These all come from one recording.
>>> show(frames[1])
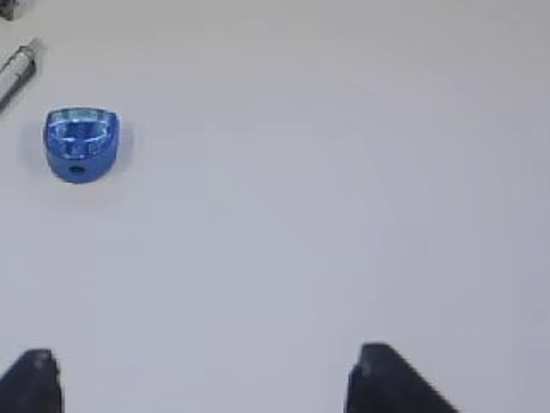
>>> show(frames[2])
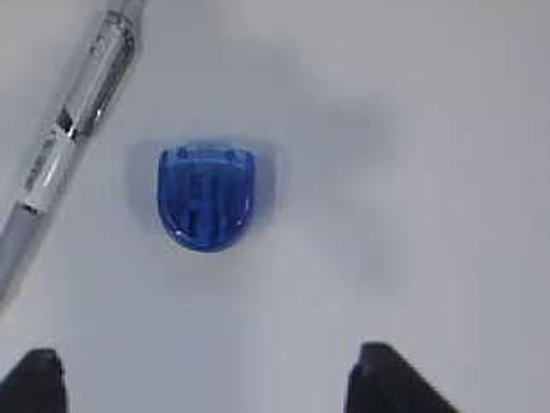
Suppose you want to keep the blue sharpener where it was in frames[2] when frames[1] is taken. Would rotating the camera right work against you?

yes

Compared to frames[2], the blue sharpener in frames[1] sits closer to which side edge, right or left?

left

